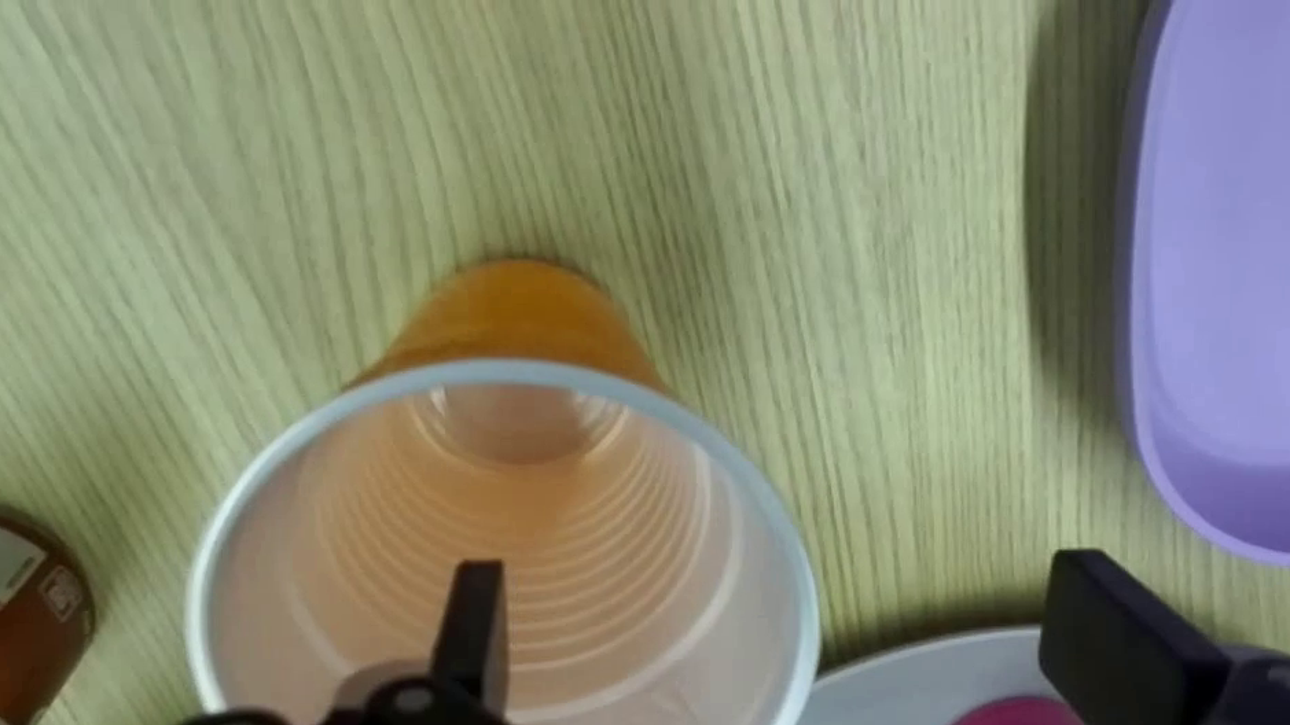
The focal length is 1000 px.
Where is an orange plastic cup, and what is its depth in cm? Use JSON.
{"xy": [507, 448], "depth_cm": 25.9}
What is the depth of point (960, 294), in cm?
25.0
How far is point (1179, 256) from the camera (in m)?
0.24
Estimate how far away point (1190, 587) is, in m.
0.29
